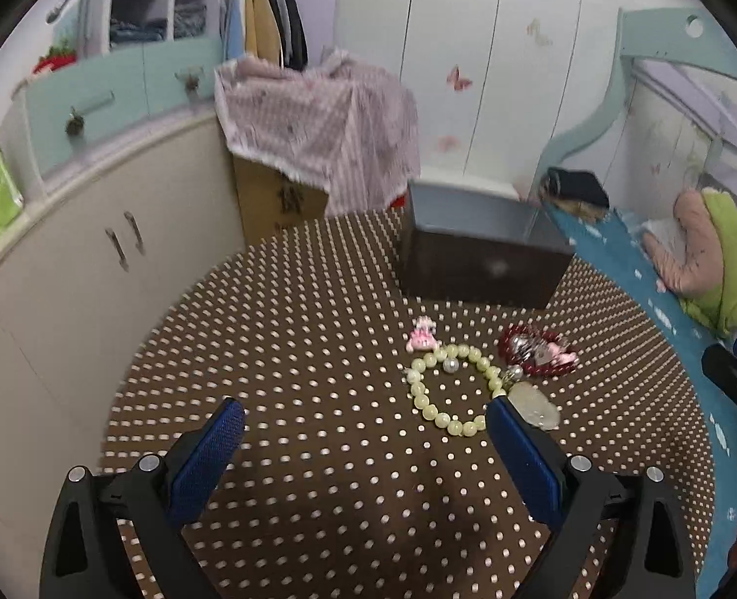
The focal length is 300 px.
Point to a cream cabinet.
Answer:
[97,242]

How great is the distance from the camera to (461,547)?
4.66 inches

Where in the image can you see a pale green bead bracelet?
(453, 389)

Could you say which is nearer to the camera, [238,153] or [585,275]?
[585,275]

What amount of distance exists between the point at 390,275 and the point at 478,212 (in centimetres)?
9.9

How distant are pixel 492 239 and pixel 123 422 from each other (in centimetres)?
30.4

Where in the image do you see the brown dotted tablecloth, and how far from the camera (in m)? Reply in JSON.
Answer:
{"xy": [318, 330], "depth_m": 0.226}

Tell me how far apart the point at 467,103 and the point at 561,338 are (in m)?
1.446

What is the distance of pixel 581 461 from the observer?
0.061 metres

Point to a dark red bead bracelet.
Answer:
(537, 352)

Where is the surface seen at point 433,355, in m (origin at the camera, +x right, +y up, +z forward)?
(0.045, -0.039, 0.206)

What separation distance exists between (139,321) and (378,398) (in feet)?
2.565

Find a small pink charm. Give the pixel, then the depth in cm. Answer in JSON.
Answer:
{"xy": [423, 334], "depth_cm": 22.2}

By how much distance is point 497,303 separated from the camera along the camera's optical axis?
0.257 m

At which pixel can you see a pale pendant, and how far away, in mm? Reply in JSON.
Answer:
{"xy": [534, 409], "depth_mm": 178}

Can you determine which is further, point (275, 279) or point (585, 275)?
point (585, 275)

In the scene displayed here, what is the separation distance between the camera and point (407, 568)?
11.0 cm

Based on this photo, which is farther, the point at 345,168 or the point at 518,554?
the point at 345,168

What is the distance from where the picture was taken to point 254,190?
0.977 meters

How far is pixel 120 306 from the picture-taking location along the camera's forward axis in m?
0.574

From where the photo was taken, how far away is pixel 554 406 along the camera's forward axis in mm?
176

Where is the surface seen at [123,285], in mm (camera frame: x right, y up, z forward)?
(-612, 46, 580)

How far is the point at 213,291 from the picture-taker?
25.0cm
